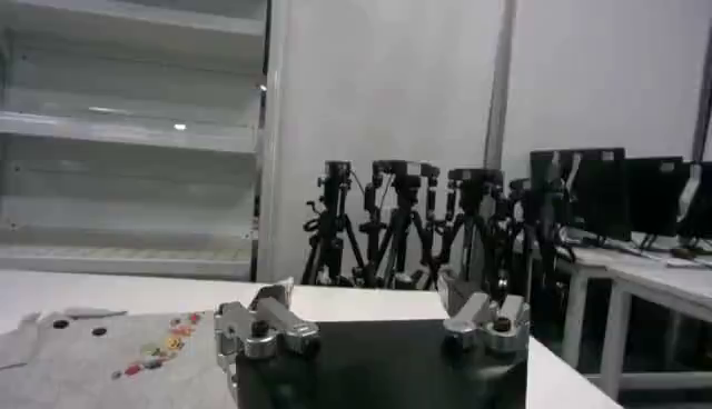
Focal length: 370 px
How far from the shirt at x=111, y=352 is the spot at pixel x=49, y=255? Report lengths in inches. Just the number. 33.4
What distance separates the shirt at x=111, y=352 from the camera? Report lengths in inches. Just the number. 16.0
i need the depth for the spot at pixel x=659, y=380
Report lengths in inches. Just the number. 56.5
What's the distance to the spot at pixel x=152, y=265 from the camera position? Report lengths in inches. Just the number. 40.5
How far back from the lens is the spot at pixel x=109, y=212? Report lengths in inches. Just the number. 52.7
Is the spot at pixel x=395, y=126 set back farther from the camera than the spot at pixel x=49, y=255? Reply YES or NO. YES
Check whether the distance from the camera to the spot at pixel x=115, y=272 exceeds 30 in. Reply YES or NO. YES
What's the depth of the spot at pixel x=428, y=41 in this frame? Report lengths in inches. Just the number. 69.4
